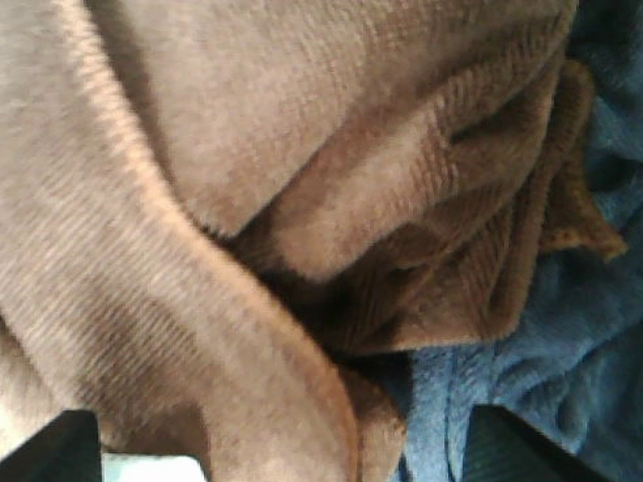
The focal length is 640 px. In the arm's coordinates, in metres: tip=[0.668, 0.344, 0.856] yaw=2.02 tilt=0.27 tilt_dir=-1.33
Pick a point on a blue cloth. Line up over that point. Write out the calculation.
Blue cloth: at (630, 328)
Where the gripper would land: (288, 434)
Offset right in the picture: about 0.071 m
Offset up in the picture: about 0.012 m
Picture right, in the arm's axes = (cos(yaw), sin(yaw)) = (cos(2.02), sin(2.02)) = (-0.434, 0.901)
Picture up, in the arm's axes = (-sin(yaw), cos(yaw)) = (-0.901, -0.434)
Move = offset right * picture right + offset up * picture up = 0.071 * (-0.434, 0.901) + 0.012 * (-0.901, -0.434) = (-0.042, 0.059) m
Target = tip + move = (0.668, 0.344) + (-0.042, 0.059) = (0.626, 0.403) m
Distance to move = sqrt((-0.042)^2 + 0.059^2) = 0.072 m
Lined up before moving (within 0.02 m)? 0.072 >= 0.02, so no
